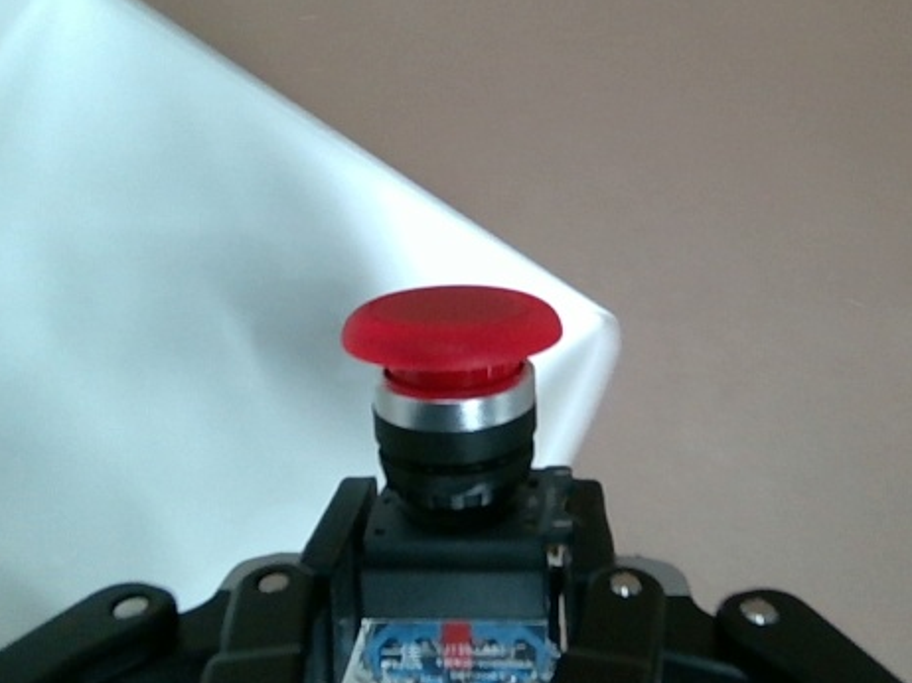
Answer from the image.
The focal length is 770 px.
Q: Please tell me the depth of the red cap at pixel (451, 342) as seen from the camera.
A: 5.1 in
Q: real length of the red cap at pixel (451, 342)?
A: 1.5 in
